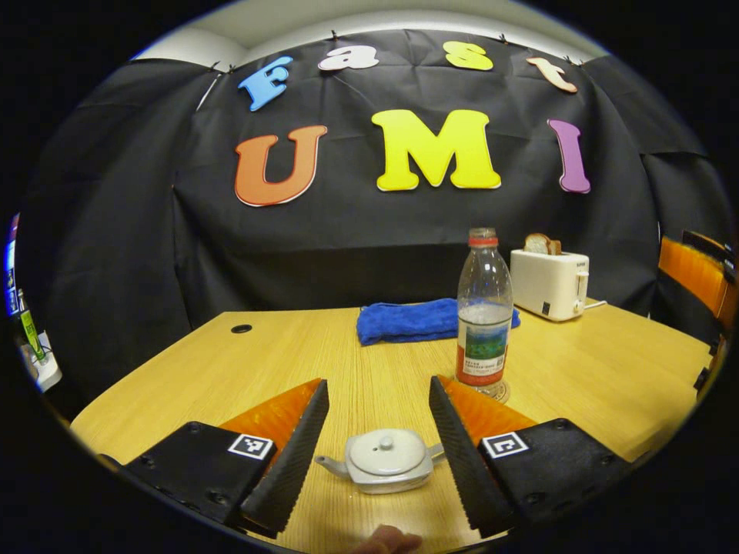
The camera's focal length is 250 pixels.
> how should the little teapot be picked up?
grip it gently and keep it level so the lid doesn't slide off.
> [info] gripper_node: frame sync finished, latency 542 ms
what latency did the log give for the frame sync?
the log gave a latency of 542 ms.
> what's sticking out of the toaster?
slices of bread
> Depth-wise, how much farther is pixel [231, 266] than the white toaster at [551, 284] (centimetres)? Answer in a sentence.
That's about 24.6 cm.
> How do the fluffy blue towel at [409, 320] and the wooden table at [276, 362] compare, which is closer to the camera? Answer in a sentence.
The wooden table is the nearer one.
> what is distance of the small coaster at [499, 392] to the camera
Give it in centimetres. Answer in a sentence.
The camera is 23.1 cm from the small coaster at [499, 392].
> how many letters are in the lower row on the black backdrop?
there are three letters in the lower row.
